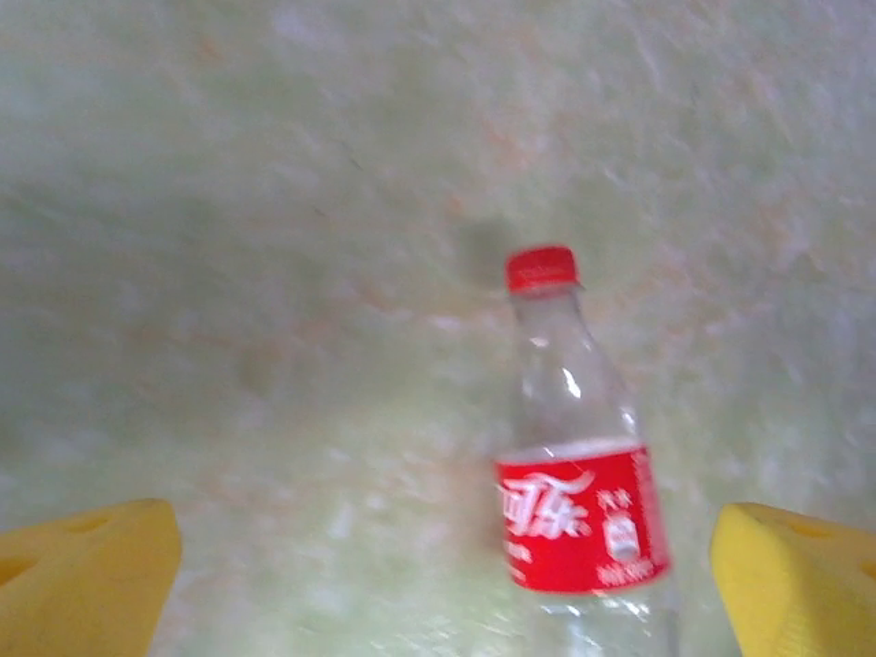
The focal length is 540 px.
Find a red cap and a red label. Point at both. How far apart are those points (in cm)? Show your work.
Red cap: pixel (545, 266), depth ≈ 22.9 cm
Red label: pixel (582, 516), depth ≈ 18.5 cm
Offset across the image ≈ 9.2 cm
Depth offset = 22.9 - 18.5 = 4.4 cm
Straight-line distance = √(offset across the image² + depth offset²) = √(9.2² + 4.4²) = 10.2 cm
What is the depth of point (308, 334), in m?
0.21
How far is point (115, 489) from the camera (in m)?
0.18
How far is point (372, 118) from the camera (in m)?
0.25
